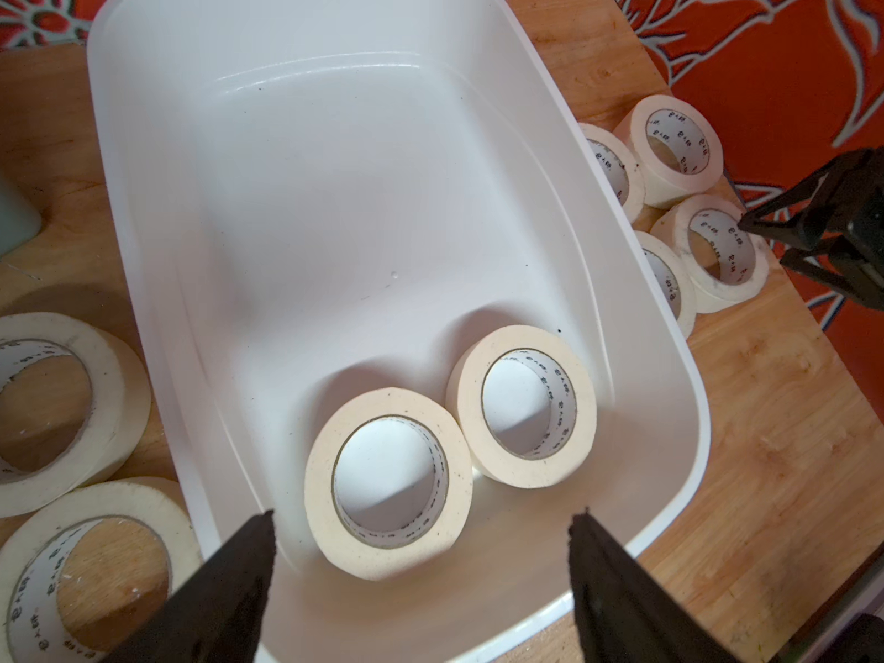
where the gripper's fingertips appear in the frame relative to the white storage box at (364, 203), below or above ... below
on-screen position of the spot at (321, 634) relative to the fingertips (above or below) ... below
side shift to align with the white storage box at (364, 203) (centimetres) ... 4.7 left
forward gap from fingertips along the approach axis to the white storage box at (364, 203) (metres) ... 0.292
